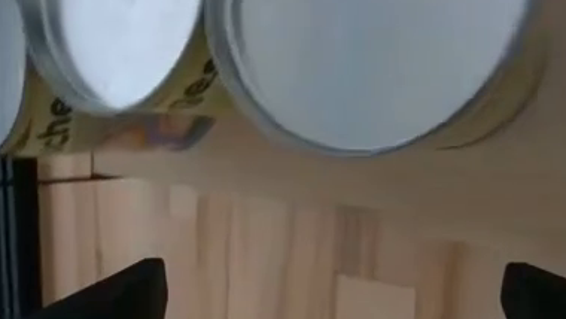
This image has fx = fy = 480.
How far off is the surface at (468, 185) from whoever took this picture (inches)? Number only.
7.2
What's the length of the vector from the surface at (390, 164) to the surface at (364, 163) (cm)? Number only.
1.2
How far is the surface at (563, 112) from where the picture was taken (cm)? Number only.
16.6
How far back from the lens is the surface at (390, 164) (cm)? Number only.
19.7
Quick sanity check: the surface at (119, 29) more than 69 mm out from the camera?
yes
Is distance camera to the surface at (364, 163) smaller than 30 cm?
yes
